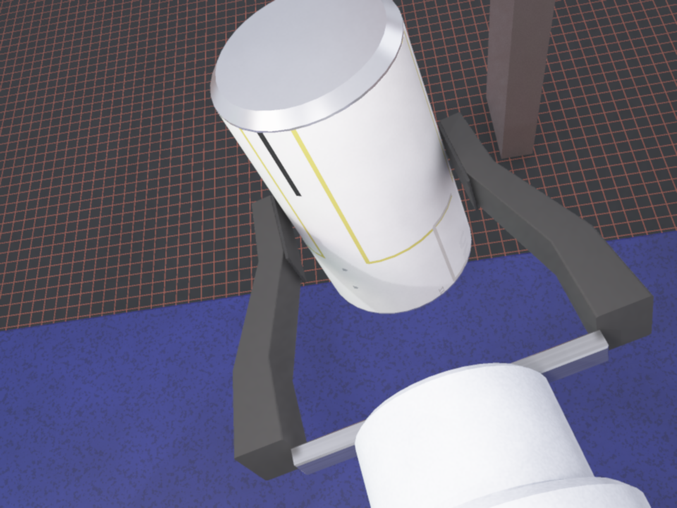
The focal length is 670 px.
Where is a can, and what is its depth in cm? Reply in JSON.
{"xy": [348, 146], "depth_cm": 20.4}
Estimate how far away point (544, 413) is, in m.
0.166
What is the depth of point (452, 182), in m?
0.259
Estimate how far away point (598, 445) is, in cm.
41.6
